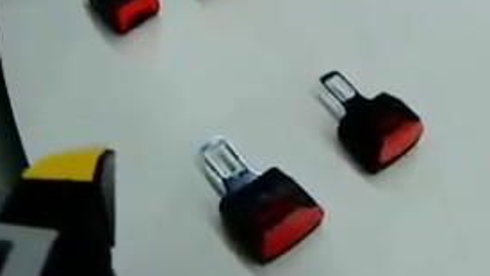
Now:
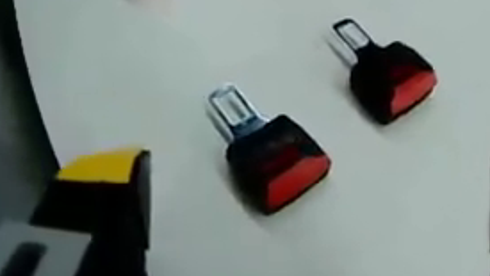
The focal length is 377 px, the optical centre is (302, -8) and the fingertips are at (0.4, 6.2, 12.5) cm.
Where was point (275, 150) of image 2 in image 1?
[268, 202]
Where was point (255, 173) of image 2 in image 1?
[249, 225]
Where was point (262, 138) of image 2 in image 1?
[255, 190]
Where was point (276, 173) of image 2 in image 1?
[270, 224]
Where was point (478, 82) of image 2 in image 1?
[464, 126]
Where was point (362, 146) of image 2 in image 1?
[353, 196]
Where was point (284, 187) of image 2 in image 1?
[278, 238]
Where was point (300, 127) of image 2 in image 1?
[291, 179]
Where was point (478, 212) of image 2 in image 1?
[467, 251]
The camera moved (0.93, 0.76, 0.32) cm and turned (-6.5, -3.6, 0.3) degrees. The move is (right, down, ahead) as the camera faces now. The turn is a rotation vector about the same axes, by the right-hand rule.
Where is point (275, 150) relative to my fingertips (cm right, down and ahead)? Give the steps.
Same point in image 1: (268, 202)
Lens distortion: too large to triangulate
Estimated depth ≈ 20.3 cm
Right of the camera ≈ -1.6 cm
Down from the camera ≈ 9.1 cm
From the fingertips = (right, down, depth) - fingertips = (-1.6, 9.1, 20.3) - (0.4, 6.2, 12.5) = (-2.0, 2.9, 7.8) cm
Between the fingers? no
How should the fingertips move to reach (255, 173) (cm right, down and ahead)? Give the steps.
Same point in image 1: (249, 225)
Lens distortion: too large to triangulate
Estimated depth ≈ 19.3 cm
Right of the camera ≈ -2.6 cm
Down from the camera ≈ 10.2 cm
From the fingertips = (right, down, depth) - fingertips = (-2.6, 10.2, 19.3) - (0.4, 6.2, 12.5) = (-3.0, 4.0, 6.8) cm
Between the fingers? no
